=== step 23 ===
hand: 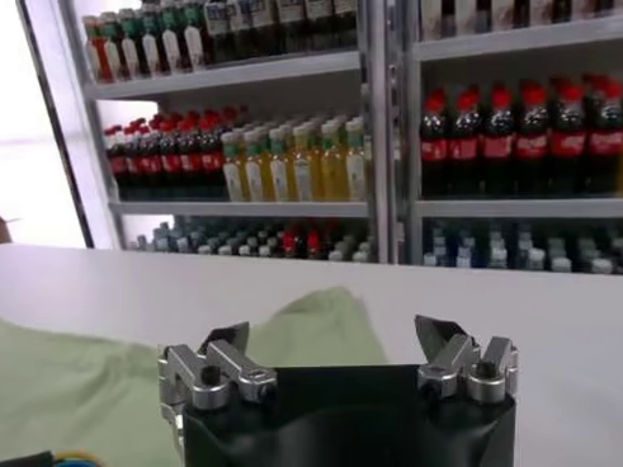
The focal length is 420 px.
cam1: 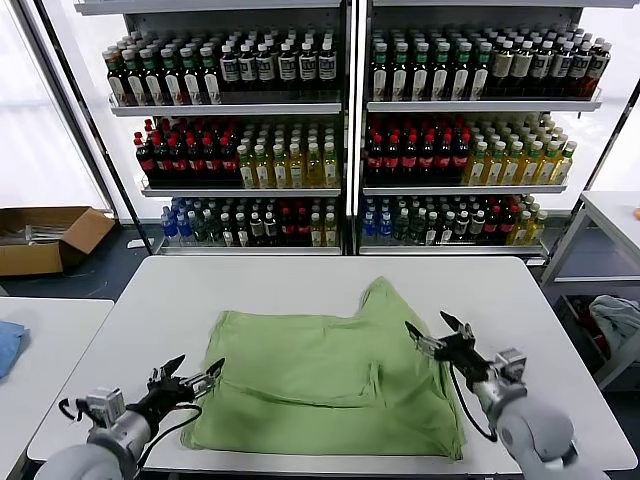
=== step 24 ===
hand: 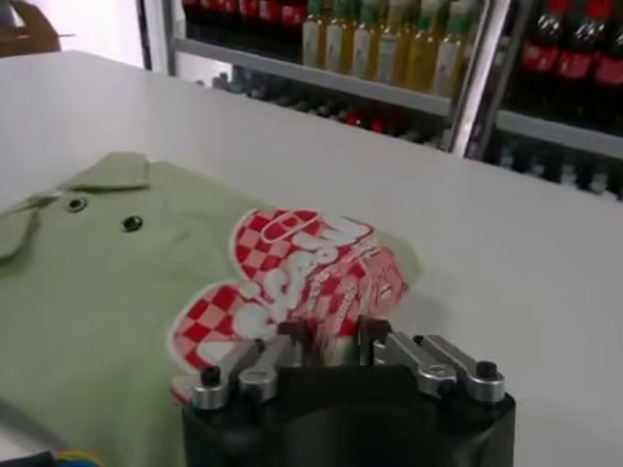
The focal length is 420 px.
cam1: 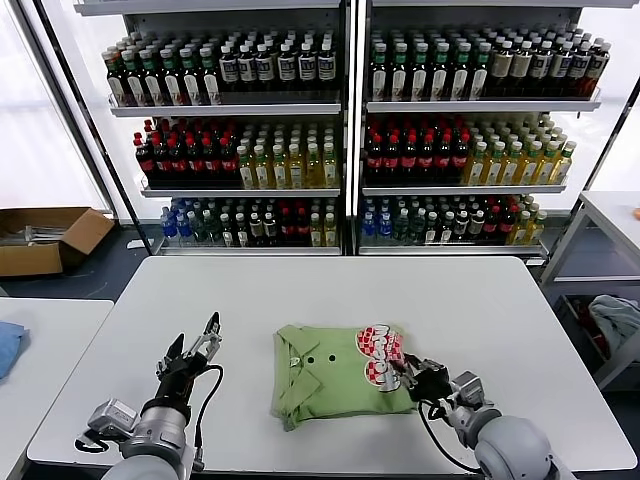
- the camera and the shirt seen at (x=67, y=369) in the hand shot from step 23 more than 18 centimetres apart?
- yes
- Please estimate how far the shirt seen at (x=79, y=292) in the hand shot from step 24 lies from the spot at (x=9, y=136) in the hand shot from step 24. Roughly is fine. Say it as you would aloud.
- thirty-two centimetres
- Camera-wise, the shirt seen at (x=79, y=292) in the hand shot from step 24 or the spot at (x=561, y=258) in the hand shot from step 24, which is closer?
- the shirt seen at (x=79, y=292) in the hand shot from step 24
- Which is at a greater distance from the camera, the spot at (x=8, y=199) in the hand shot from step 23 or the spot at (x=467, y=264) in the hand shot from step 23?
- the spot at (x=8, y=199) in the hand shot from step 23
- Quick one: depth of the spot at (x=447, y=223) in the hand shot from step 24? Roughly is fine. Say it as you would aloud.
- thirty-eight centimetres
